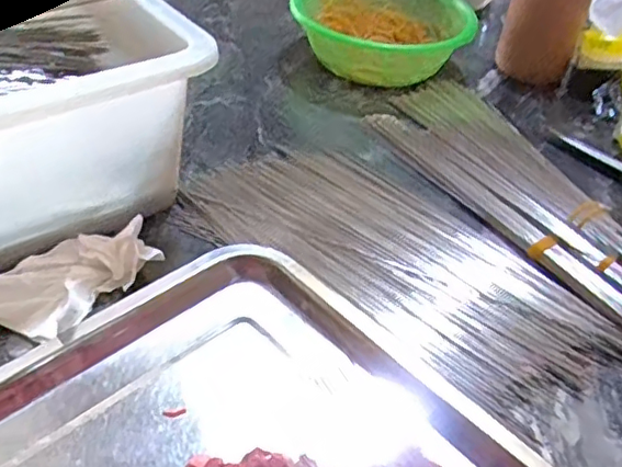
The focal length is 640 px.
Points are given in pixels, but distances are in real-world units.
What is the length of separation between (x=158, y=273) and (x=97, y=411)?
0.395ft

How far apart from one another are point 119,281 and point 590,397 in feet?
1.011

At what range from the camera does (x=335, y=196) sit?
52.3cm

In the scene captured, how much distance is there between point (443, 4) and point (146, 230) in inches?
19.29

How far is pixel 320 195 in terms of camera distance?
0.523 m

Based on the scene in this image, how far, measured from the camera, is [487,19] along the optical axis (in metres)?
1.007

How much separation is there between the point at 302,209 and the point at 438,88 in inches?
11.43

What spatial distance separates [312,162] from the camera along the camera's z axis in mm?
563

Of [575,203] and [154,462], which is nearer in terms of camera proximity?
[154,462]

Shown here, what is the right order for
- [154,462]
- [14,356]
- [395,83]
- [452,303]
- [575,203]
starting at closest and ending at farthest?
1. [154,462]
2. [14,356]
3. [452,303]
4. [575,203]
5. [395,83]

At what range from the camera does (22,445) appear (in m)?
0.346

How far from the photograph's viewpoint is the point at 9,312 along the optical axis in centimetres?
40.5

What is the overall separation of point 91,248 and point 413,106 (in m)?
0.365

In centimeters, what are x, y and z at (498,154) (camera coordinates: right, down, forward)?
(16.6, -7.1, 57.2)

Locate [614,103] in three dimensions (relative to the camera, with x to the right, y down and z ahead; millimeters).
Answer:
(326, -140, 693)

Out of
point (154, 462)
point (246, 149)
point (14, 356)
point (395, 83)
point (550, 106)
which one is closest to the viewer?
point (154, 462)

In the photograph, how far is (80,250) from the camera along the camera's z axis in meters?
0.443

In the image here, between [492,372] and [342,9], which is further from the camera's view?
[342,9]

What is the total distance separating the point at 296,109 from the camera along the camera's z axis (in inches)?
25.77

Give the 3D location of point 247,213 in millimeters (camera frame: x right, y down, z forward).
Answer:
(-49, -16, 498)

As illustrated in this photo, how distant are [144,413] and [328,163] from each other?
0.279 meters

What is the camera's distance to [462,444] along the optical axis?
0.357 m

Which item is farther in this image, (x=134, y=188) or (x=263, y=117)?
(x=263, y=117)
